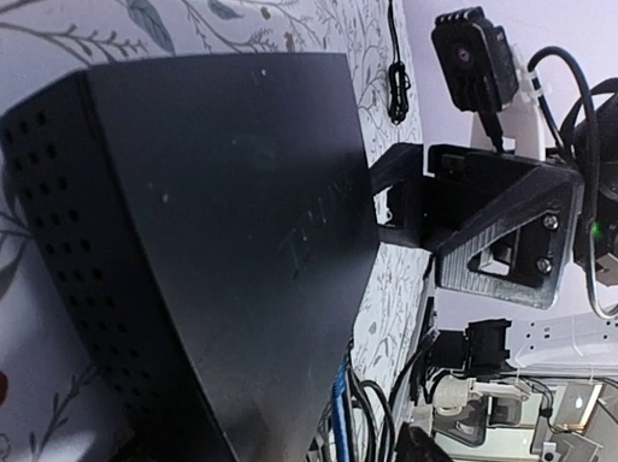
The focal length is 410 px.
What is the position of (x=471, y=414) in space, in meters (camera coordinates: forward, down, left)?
(1.837, 0.921, -0.838)

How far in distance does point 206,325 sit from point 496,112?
199mm

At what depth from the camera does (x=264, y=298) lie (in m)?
0.087

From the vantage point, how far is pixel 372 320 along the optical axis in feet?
1.065

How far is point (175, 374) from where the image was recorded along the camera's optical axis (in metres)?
0.061

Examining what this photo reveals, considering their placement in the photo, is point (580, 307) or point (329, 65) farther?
point (580, 307)

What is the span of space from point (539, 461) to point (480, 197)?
1.093 meters

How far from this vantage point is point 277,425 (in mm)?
86

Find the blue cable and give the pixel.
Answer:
[342,439]

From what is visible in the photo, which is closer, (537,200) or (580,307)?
(537,200)

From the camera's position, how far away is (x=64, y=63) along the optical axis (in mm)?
75

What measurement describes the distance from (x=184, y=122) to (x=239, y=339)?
0.134ft

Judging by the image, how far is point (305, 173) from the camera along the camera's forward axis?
0.389 feet

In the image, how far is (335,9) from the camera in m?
0.249

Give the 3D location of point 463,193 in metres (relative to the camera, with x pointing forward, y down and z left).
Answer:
(0.229, -0.022, -0.090)

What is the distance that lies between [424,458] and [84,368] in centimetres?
7.8

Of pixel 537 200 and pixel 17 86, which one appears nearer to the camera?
pixel 17 86

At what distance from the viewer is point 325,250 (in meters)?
0.131
